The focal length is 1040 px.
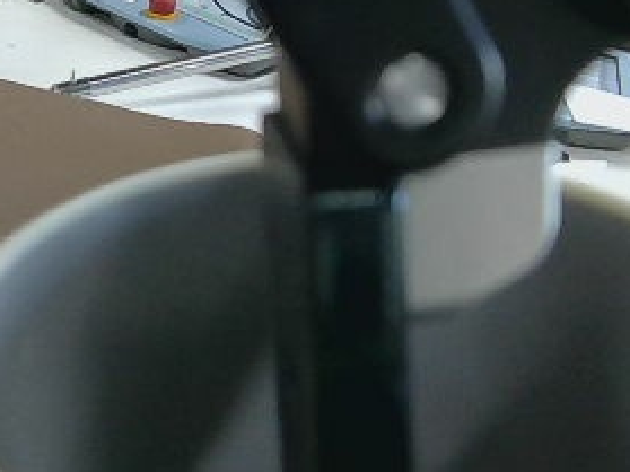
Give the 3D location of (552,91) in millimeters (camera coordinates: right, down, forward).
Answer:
(22, -13, 98)

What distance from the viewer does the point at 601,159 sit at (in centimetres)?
98.4

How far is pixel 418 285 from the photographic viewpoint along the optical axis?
10.1 cm

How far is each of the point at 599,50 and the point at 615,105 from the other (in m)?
0.973

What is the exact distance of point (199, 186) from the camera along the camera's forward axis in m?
0.133

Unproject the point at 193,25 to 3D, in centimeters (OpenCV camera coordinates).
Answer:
(-12.3, -21.3, 104.1)

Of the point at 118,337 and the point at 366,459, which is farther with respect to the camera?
the point at 118,337

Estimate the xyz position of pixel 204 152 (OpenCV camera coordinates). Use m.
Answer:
(-0.070, -0.053, 0.655)

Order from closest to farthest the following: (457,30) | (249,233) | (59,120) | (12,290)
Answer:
(457,30), (12,290), (249,233), (59,120)

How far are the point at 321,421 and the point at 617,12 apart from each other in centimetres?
4.4

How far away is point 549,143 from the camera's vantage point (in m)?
0.100

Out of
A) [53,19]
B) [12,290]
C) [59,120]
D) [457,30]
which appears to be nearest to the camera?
[457,30]

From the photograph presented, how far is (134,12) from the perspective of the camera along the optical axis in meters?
1.052

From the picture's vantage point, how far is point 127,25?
3.506ft

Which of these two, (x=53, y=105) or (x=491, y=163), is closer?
(x=491, y=163)

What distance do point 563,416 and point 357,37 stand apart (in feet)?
0.253

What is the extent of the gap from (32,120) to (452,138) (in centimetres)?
59.8

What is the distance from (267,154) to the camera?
0.349 feet

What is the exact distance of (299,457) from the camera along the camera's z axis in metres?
0.101

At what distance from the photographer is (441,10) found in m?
0.079

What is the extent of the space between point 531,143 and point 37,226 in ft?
0.187

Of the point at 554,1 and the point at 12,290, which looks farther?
the point at 12,290
